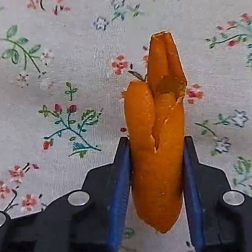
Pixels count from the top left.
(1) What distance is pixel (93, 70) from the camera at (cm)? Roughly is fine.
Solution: 16 cm
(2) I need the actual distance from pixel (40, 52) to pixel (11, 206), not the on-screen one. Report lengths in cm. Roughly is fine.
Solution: 10 cm
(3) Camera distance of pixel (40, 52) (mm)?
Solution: 166 mm
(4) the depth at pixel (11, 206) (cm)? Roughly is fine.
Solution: 16 cm
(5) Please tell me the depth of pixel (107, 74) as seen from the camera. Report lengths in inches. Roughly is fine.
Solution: 6 in
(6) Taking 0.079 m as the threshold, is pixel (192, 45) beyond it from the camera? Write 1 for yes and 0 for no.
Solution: 1
